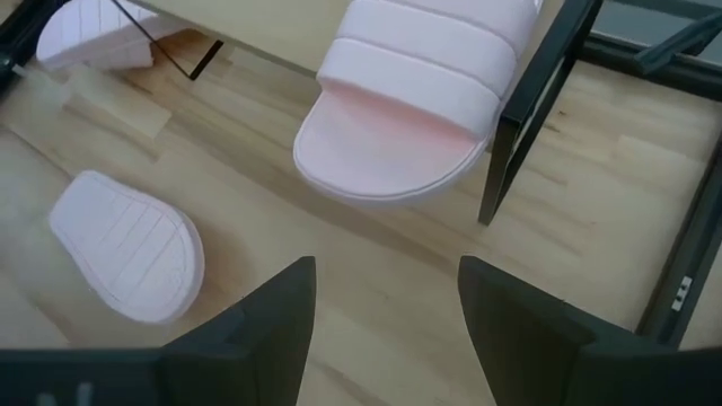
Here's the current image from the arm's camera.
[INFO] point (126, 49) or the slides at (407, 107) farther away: point (126, 49)
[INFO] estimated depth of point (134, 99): 0.494 m
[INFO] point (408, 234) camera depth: 0.357 m
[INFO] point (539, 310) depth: 0.072 m
